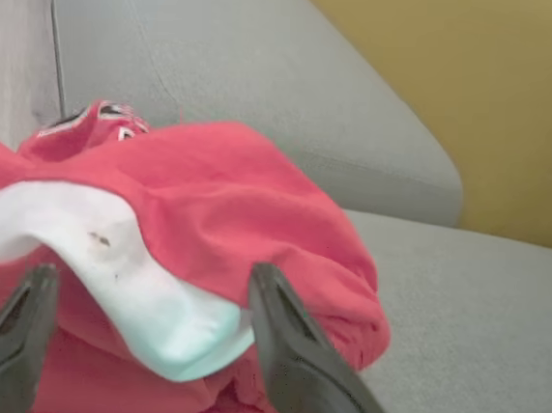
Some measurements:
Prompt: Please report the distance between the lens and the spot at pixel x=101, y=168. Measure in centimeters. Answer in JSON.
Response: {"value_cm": 16.9}

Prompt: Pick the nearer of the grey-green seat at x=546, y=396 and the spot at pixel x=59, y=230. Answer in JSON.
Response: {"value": "spot at pixel x=59, y=230"}

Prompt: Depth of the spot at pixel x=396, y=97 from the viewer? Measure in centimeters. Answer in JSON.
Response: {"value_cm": 94.6}

